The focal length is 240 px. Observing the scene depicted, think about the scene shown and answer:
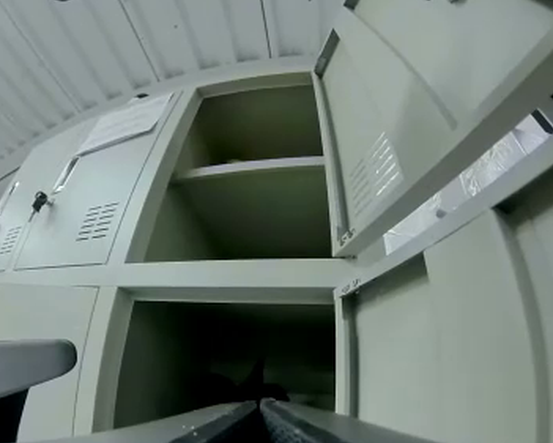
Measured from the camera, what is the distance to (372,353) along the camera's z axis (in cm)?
15.8

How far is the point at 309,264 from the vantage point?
0.227 m

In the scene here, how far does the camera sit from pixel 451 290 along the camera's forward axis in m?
0.104

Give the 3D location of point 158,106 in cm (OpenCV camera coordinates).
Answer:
(-24.6, -25.9, 48.0)

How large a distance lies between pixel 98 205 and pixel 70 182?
0.154 meters

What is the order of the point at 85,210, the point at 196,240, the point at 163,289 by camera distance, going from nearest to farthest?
1. the point at 163,289
2. the point at 85,210
3. the point at 196,240

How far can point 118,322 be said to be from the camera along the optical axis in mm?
222

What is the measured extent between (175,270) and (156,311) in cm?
10.8

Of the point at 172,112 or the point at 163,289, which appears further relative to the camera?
the point at 172,112

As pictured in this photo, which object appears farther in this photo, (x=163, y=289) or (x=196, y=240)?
(x=196, y=240)

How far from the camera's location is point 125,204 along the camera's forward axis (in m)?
0.316

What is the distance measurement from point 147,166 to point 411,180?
36.3cm

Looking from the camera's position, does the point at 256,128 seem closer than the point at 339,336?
No

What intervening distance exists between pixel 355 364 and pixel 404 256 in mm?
101

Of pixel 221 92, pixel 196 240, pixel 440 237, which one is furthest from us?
pixel 221 92

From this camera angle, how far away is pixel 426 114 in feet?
0.543

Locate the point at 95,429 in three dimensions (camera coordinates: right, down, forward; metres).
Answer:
(-0.189, 0.202, 0.142)

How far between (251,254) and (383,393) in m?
0.461

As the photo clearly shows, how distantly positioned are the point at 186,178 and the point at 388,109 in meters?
0.326

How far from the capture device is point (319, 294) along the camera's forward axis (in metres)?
0.218

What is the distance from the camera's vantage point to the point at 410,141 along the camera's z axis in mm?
179

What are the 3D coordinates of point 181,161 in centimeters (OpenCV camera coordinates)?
(-17.7, -12.0, 44.5)

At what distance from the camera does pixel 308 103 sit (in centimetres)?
52.2
